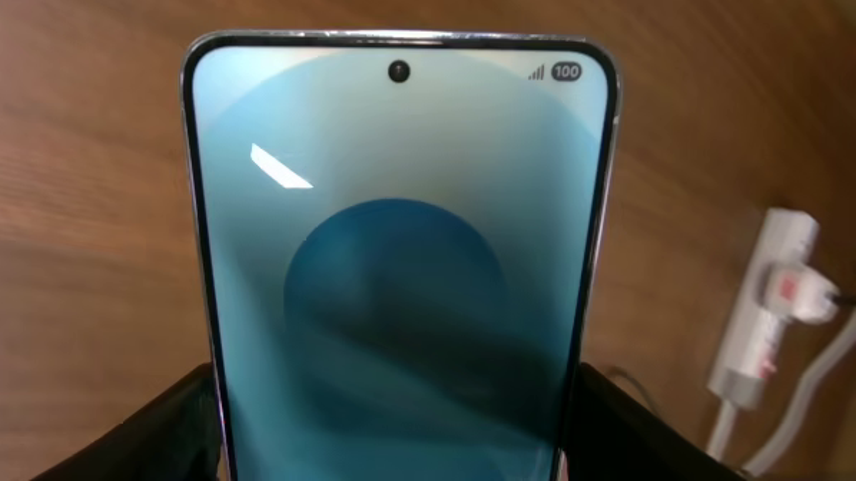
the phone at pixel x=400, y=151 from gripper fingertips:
2.0 inches.
